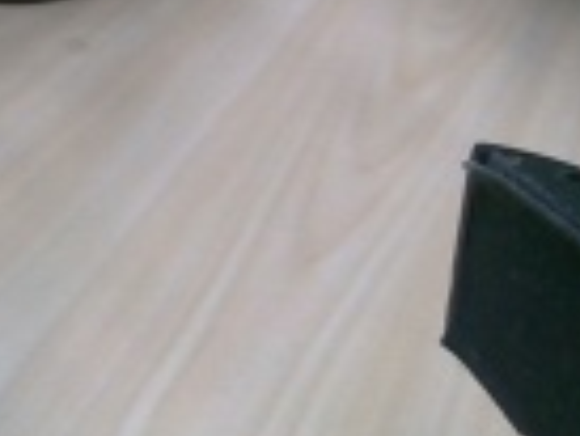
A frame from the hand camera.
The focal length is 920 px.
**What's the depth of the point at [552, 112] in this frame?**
~31.1 centimetres

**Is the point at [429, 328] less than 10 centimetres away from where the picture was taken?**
No

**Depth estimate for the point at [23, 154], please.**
~20.8 centimetres

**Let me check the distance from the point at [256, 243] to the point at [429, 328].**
~4.3 centimetres

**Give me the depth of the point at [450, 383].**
~22.0 centimetres

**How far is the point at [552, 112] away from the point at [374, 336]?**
~12.5 centimetres

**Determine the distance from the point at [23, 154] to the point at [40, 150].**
~0.5 centimetres

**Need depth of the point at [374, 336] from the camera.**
~21.9 centimetres

